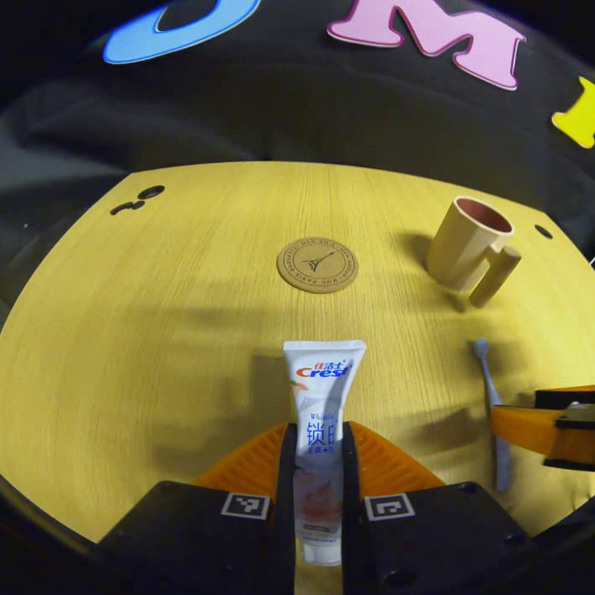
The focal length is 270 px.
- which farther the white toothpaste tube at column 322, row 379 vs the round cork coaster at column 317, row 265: round cork coaster
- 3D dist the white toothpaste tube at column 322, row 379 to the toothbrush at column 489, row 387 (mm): 188
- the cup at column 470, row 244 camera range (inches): 9.6
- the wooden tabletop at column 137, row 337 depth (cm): 21.0
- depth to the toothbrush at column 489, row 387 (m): 0.219
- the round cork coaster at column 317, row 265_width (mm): 92
